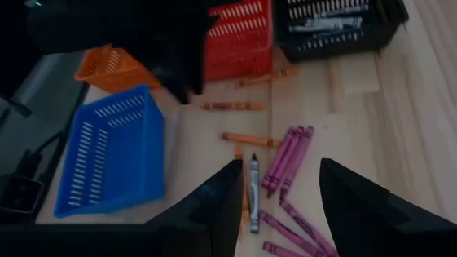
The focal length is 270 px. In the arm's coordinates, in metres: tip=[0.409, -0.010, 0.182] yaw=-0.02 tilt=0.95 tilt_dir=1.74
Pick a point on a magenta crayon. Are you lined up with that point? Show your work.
Magenta crayon: at (324, 245)
Where the gripper would land if lowered straight down: (315, 238)
Gap right in the picture ≈ 0.008 m
Gap up in the picture ≈ -0.007 m
Picture right, in the arm's axes = (cos(yaw), sin(yaw)) = (cos(-0.02), sin(-0.02)) = (1.000, -0.020)
Picture up, in the arm's axes = (-sin(yaw), cos(yaw)) = (0.020, 1.000)
Move = gap right × picture right + gap up × picture up = 0.008 × (1.000, -0.020) + (-0.007) × (0.020, 1.000) = (0.008, -0.007) m
New position = tip + move = (0.409, -0.010) + (0.008, -0.007) = (0.417, -0.017) m
Length of the move = √(0.008² + (-0.007)²) = 0.011 m
Lined up (within 0.02 m)? 0.011 < 0.02, so yes
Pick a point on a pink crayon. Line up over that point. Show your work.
Pink crayon: at (301, 150)
Where the gripper would land if lowered straight down: (315, 238)
Gap right in the picture ≈ -0.006 m
Gap up in the picture ≈ 0.093 m
Picture right, in the arm's axes = (cos(yaw), sin(yaw)) = (cos(-0.02), sin(-0.02)) = (1.000, -0.020)
Picture up, in the arm's axes = (-sin(yaw), cos(yaw)) = (0.020, 1.000)
Move = gap right × picture right + gap up × picture up = -0.006 × (1.000, -0.020) + 0.093 × (0.020, 1.000) = (-0.004, 0.093) m
New position = tip + move = (0.409, -0.010) + (-0.004, 0.093) = (0.405, 0.083) m
Length of the move = √((-0.004)² + 0.093²) = 0.093 m
Lined up to begin with (within 0.02 m)? 0.093 ≥ 0.02, so no
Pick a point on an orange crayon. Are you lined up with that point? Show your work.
Orange crayon: at (257, 140)
Where the gripper would land if lowered straight down: (315, 238)
Gap right in the picture ≈ -0.056 m
Gap up in the picture ≈ 0.113 m
Picture right, in the arm's axes = (cos(yaw), sin(yaw)) = (cos(-0.02), sin(-0.02)) = (1.000, -0.020)
Picture up, in the arm's axes = (-sin(yaw), cos(yaw)) = (0.020, 1.000)
Move = gap right × picture right + gap up × picture up = -0.056 × (1.000, -0.020) + 0.113 × (0.020, 1.000) = (-0.054, 0.114) m
New position = tip + move = (0.409, -0.010) + (-0.054, 0.114) = (0.355, 0.104) m
Length of the move = √((-0.054)² + 0.114²) = 0.126 m
Lined up (within 0.02 m)? 0.126 ≥ 0.02, so no
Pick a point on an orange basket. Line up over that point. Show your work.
Orange basket: at (112, 75)
Where the gripper would land if lowered straight down: (315, 238)
Gap right in the picture ≈ -0.268 m
Gap up in the picture ≈ 0.228 m
Picture right, in the arm's axes = (cos(yaw), sin(yaw)) = (cos(-0.02), sin(-0.02)) = (1.000, -0.020)
Picture up, in the arm's axes = (-sin(yaw), cos(yaw)) = (0.020, 1.000)
Move = gap right × picture right + gap up × picture up = -0.268 × (1.000, -0.020) + 0.228 × (0.020, 1.000) = (-0.263, 0.233) m
New position = tip + move = (0.409, -0.010) + (-0.263, 0.233) = (0.146, 0.223) m
Length of the move = √((-0.263)² + 0.233²) = 0.351 m
Lined up to begin with (within 0.02 m)? 0.351 ≥ 0.02, so no
